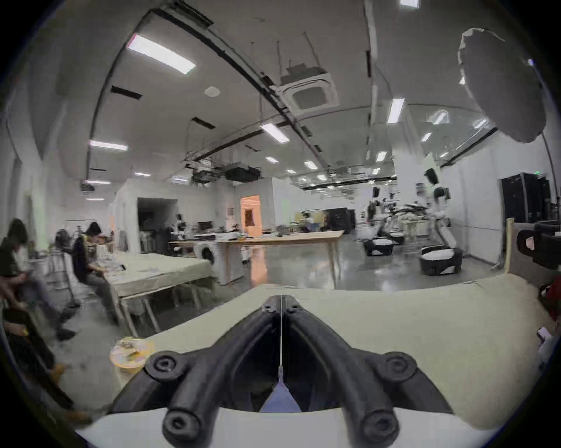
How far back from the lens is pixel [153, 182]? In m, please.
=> 5.33 meters
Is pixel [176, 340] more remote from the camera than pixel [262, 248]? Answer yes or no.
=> no
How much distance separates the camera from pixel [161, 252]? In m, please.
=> 5.40 meters
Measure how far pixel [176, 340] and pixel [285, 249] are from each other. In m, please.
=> 5.71 meters
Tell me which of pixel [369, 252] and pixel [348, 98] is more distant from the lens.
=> pixel [348, 98]
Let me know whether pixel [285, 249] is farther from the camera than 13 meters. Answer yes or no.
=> no
